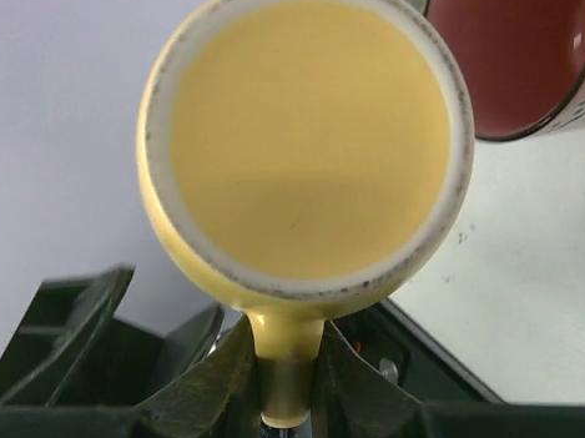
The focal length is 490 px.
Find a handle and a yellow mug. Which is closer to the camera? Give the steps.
Handle: pixel (287, 340), depth ≈ 11.0 cm
Yellow mug: pixel (303, 231), depth ≈ 8.6 cm
Comparison: 8.6 < 11.0
Closer to the camera: yellow mug
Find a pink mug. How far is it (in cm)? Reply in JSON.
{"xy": [561, 44], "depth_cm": 26.8}
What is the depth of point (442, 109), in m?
0.089
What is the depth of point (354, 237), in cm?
8.7
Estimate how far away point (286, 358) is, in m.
0.114
